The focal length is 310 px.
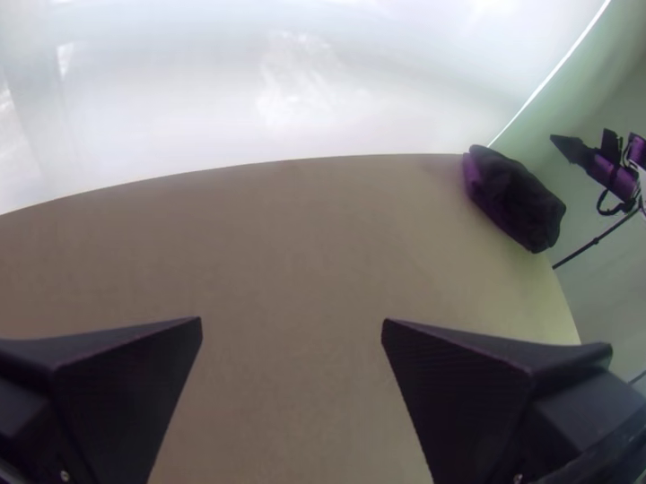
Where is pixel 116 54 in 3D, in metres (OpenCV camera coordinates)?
(-0.260, -0.250, 0.280)

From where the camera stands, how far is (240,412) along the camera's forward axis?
0.895ft

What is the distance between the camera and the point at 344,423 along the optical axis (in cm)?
30.5

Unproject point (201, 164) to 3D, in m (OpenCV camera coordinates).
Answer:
(-0.227, -0.148, 0.539)

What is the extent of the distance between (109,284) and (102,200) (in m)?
0.120

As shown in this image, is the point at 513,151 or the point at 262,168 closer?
the point at 262,168

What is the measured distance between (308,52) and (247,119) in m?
0.159

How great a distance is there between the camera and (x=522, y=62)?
62.9 cm

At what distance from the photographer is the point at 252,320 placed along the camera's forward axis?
327 millimetres

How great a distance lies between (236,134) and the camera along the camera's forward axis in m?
0.518

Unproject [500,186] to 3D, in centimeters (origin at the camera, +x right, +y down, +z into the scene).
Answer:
(38.3, -11.8, 58.0)

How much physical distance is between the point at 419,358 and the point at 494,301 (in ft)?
1.649

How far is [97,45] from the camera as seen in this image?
25.2cm

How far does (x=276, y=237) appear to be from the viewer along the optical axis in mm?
391

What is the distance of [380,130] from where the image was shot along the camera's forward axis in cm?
69.2

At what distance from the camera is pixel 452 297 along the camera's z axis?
45.7 cm

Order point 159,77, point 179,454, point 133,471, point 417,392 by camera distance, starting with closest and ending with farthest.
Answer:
1. point 133,471
2. point 417,392
3. point 179,454
4. point 159,77

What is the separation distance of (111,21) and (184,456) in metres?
0.502

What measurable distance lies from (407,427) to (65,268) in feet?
1.495

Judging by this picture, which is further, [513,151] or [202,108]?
[513,151]

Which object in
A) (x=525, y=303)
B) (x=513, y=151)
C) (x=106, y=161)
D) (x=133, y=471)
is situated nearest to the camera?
(x=133, y=471)

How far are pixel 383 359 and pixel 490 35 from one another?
706 mm

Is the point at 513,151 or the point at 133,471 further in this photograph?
the point at 513,151
